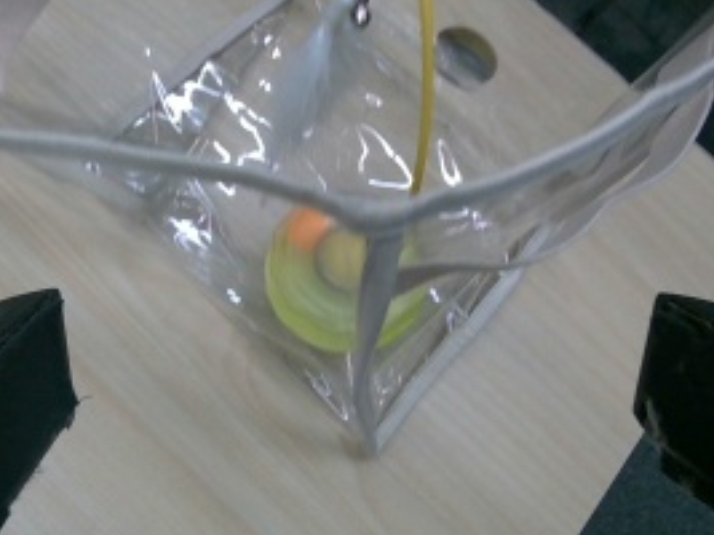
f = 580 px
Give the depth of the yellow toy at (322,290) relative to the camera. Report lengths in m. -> 0.347
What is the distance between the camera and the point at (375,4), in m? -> 0.420
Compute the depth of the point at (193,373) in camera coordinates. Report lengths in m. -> 0.318
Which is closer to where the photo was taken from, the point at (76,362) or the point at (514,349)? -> point at (76,362)
